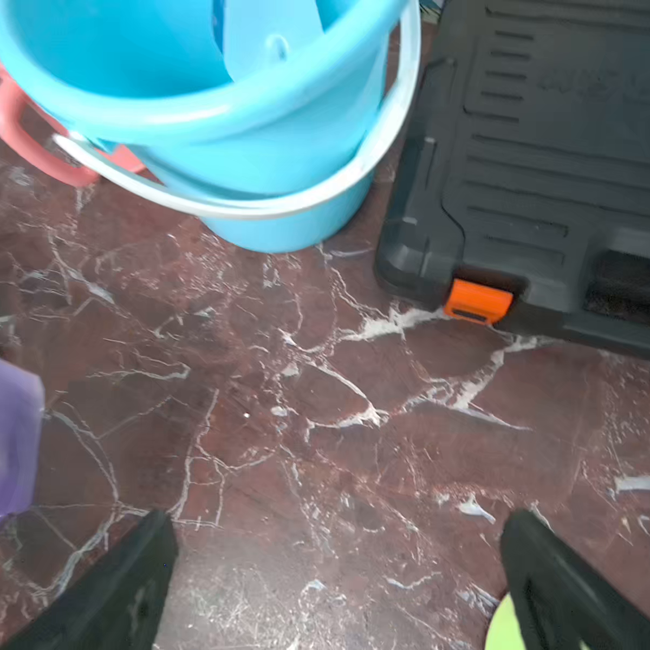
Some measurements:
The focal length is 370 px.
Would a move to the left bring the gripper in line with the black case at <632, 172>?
no
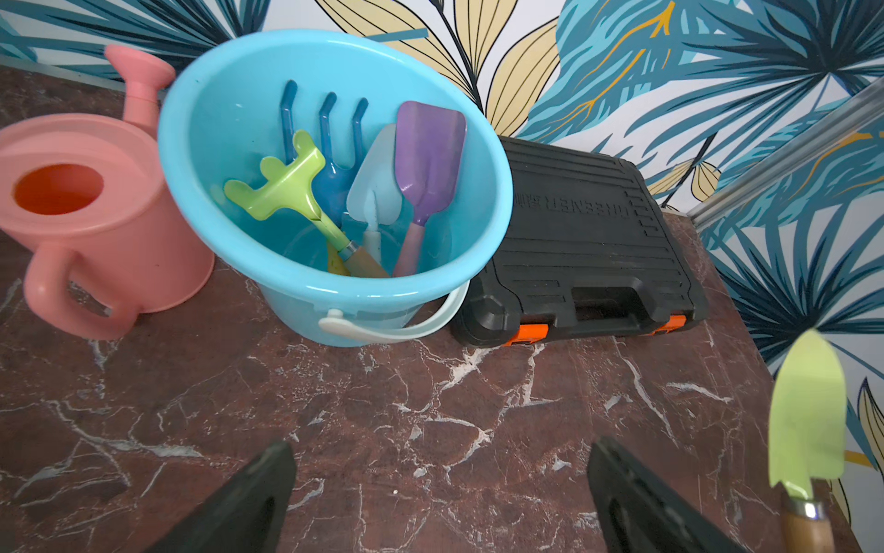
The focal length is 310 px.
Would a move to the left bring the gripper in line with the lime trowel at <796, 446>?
no
